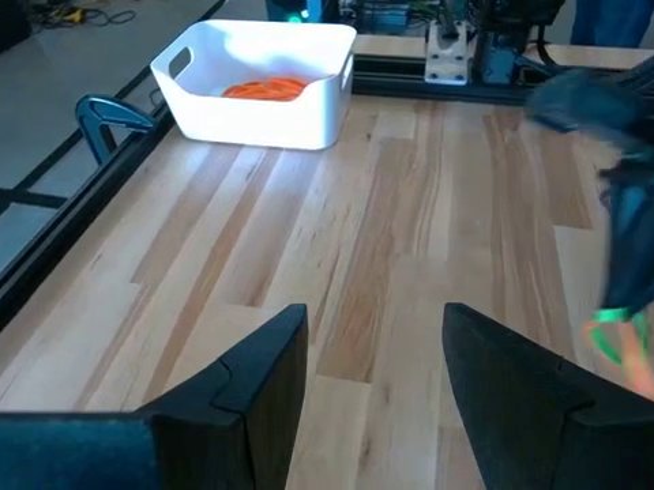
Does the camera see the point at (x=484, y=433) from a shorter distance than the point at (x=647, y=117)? Yes
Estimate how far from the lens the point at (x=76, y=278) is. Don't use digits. Three hundred sixty-three millimetres
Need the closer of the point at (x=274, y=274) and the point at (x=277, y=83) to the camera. The point at (x=274, y=274)
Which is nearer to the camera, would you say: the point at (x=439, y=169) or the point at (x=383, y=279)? The point at (x=383, y=279)
